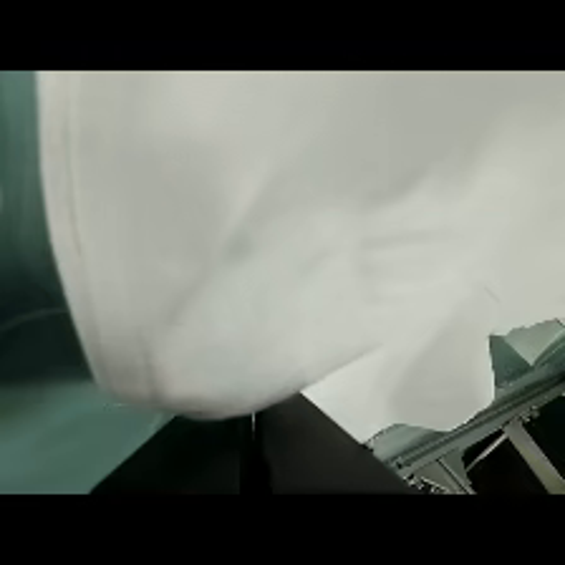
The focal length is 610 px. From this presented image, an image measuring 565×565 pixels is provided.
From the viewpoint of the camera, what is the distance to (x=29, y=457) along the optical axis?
0.151 metres
